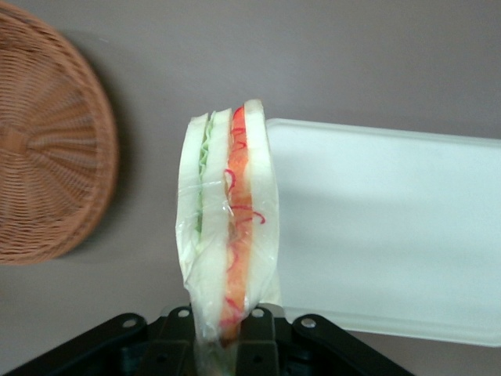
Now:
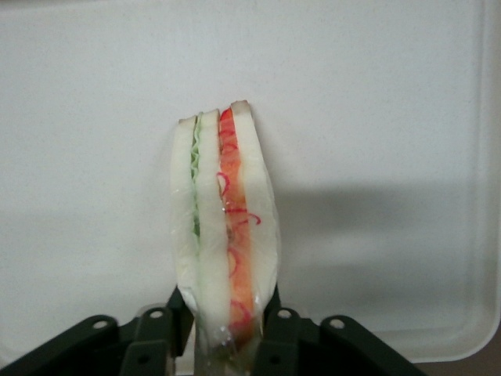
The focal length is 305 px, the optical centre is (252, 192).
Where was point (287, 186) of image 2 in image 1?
[431, 244]
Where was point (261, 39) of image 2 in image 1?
[440, 172]
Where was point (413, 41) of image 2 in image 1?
out of view
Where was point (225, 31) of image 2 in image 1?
[423, 164]
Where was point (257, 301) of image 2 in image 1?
moved
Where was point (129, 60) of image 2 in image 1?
[371, 168]
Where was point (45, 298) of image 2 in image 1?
[284, 277]
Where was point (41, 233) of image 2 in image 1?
[293, 243]
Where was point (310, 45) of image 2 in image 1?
[463, 179]
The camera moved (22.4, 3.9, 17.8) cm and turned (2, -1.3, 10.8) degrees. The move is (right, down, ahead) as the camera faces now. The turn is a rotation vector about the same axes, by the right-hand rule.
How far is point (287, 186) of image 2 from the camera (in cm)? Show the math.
Same point in image 1: (431, 244)
Lens distortion: small
With the camera's turn undone = (431, 244) rotated by (-2, 1.3, -10.8) degrees = (449, 220)
Shift in x = 449 - 287 = 162 px
Pixels from centre = 449 - 252 = 197 px
Depth = (focal length · move right - pixels from centre · move ahead) / shift = (305 · 22.4 - 197 · 17.8) / 162 = (6832 - 3506.6) / 162 = 3325.4 / 162 = 20.5 cm
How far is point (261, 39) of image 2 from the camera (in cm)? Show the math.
Same point in image 1: (440, 172)
Lens distortion: small
With the camera's turn undone = (440, 172) rotated by (-2, 1.3, -10.8) degrees = (443, 147)
Shift in x = 443 - 261 = 182 px
Pixels from centre = 443 - 252 = 191 px
Depth = (focal length · move right - pixels from centre · move ahead) / shift = (305 · 22.4 - 191 · 17.8) / 182 = (6832 - 3399.8) / 182 = 3432.2 / 182 = 18.9 cm
